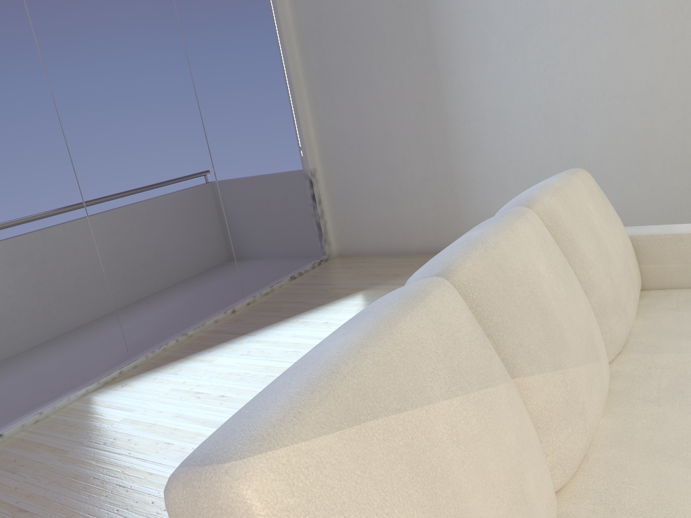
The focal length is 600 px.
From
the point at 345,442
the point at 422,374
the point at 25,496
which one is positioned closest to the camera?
the point at 345,442

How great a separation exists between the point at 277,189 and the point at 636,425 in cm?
352

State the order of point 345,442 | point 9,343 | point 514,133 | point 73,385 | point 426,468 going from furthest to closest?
point 514,133
point 73,385
point 9,343
point 426,468
point 345,442

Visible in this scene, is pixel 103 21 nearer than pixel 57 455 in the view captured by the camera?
No

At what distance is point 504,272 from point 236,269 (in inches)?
122

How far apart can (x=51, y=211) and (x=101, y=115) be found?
2.04ft

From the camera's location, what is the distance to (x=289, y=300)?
4113 millimetres

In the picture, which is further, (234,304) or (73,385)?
(234,304)

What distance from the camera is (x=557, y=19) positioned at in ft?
12.1

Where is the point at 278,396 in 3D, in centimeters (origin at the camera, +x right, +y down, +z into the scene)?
(-9, 18, 77)

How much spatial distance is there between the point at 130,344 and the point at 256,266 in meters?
1.16

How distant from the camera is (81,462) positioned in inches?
96.4

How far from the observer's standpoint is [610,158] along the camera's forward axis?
148 inches

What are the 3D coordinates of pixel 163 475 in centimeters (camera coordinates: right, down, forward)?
(-68, 81, 224)

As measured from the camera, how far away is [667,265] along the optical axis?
209 centimetres

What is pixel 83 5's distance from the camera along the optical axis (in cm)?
321

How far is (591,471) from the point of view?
48.3 inches

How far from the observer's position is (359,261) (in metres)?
4.80

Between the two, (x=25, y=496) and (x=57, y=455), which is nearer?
(x=25, y=496)

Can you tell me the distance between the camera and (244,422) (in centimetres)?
73

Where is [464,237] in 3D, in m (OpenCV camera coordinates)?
(0.28, -0.05, 1.41)

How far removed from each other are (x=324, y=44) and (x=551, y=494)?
4.08 metres

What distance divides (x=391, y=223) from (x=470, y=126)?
994 mm
